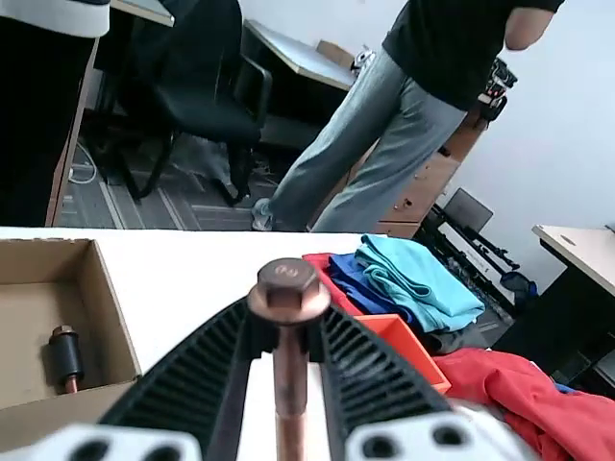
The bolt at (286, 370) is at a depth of 119 mm.
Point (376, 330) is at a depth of 511 mm.
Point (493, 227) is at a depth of 2605 mm.
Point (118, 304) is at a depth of 349 mm.
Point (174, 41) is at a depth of 1606 mm.
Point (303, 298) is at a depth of 112 mm.
